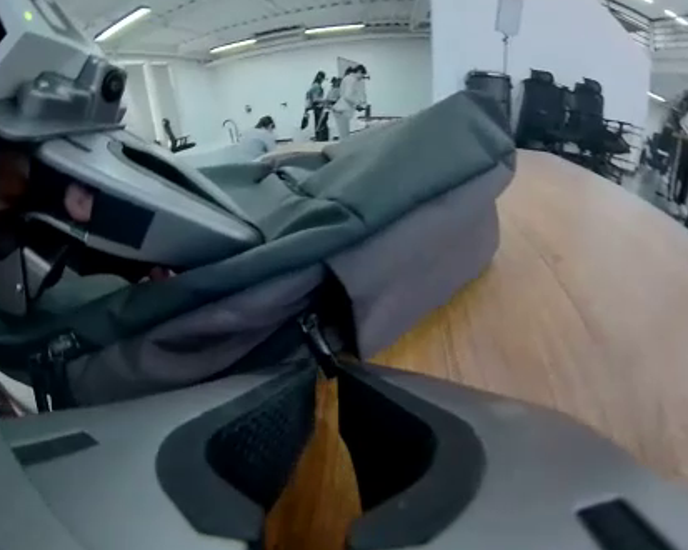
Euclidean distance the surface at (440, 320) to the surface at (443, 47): 11.4 ft
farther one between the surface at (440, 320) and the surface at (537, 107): the surface at (537, 107)
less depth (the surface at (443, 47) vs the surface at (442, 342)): the surface at (442, 342)
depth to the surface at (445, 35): 6.7 ft
